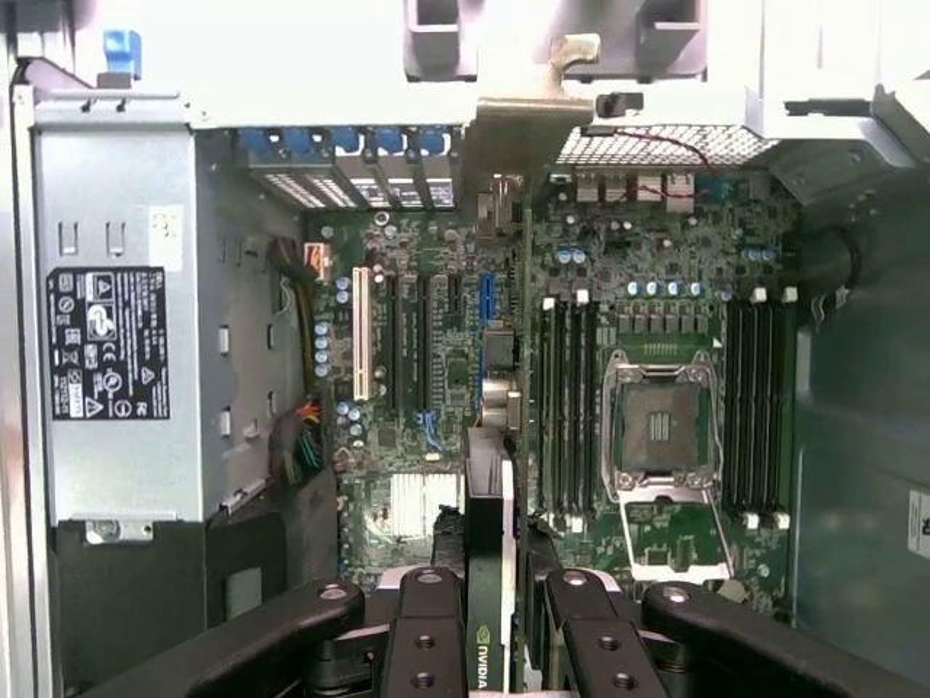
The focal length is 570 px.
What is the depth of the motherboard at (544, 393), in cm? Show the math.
Real size ≈ 31.1 cm
Edge pixels: (326, 393), (791, 393)
Size in pixels = 791 - 326 = 465 px
Depth = focal length * real size / size in pixels = 570 * 31.1 / 465 = 38.1 cm
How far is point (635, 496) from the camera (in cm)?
37.6
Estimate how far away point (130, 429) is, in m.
0.240
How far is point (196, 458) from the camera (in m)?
0.241
